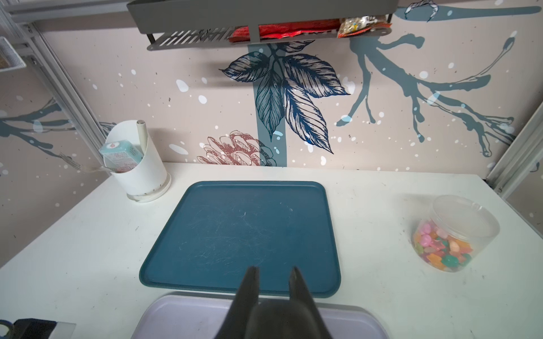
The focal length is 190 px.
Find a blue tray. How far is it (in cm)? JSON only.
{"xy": [235, 229], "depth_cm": 43.2}
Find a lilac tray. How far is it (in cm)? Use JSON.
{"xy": [182, 317], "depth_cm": 31.1}
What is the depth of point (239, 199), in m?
0.50
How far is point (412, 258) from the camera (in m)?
0.36
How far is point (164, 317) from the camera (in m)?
0.31
